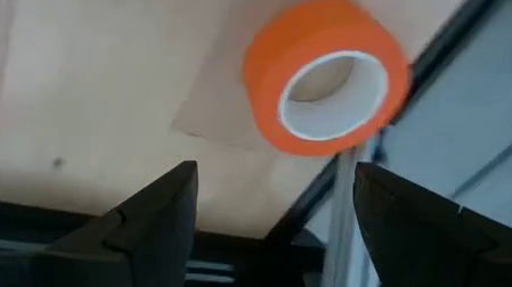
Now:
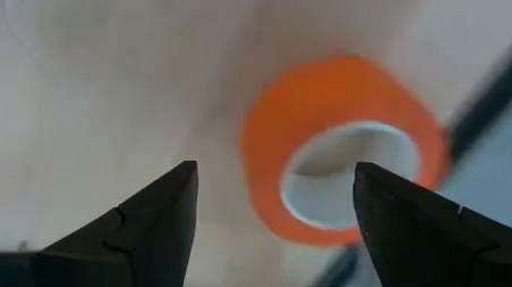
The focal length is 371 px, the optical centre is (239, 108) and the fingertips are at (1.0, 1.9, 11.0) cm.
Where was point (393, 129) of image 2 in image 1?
[369, 57]
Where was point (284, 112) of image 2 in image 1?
[279, 47]
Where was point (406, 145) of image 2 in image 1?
[379, 72]
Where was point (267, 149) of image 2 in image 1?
[265, 77]
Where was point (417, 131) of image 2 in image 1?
[388, 60]
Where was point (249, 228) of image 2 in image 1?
[246, 147]
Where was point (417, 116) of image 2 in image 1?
[389, 47]
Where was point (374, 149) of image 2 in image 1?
[353, 74]
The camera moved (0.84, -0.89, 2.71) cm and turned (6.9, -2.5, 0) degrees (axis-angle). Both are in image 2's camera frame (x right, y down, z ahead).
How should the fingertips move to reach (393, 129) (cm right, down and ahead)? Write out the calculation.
Same point in image 1: (369, 57)
Lens distortion: small
Without the rotation = (369, 57) rotated by (-6.9, 2.5, 0) degrees = (386, 102)
Parallax in y = 102 - 129 = -27 px
Pixels from centre = 102 - 108 = -6 px
Depth = (focal length × move down - pixels from centre × move ahead) / parallax = (371 × (-0.89) - (-6) × 2.71) / (-27) = (-330.19 - (-16.26)) / (-27) = -313.93 / (-27) = 11.6 cm
Right of the camera = (x - centre x) × depth / focal length = (393 - 239) × 11.6 / 371 = 4.8 cm
Down from the camera = (y - centre y) × depth / focal length = (129 - 108) × 11.6 / 371 = 0.7 cm
From the fingertips = (right, down, depth) - fingertips = (4.8, 0.7, 11.6) - (1.0, 1.9, 11.0) = (3.8, -1.2, 0.6) cm
Is that point where the fingertips would close? maybe
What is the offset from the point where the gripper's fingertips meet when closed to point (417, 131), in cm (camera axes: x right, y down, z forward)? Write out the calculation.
Same point in image 1: (388, 60)
Lens distortion: small
Without the rotation = (388, 60) rotated by (-6.9, 2.5, 0) degrees = (406, 104)
Parallax in y = 104 - 131 = -27 px
Pixels from centre = 104 - 108 = -4 px
Depth = (focal length × move down - pixels from centre × move ahead) / parallax = (371 × (-0.89) - (-4) × 2.71) / (-27) = (-330.19 - (-10.84)) / (-27) = -319.35 / (-27) = 11.8 cm
Right of the camera = (x - centre x) × depth / focal length = (417 - 239) × 11.8 / 371 = 5.7 cm
Down from the camera = (y - centre y) × depth / focal length = (131 - 108) × 11.8 / 371 = 0.7 cm
From the fingertips = (right, down, depth) - fingertips = (5.7, 0.7, 11.8) - (1.0, 1.9, 11.0) = (4.7, -1.2, 0.8) cm
Is that point where the fingertips would close? maybe
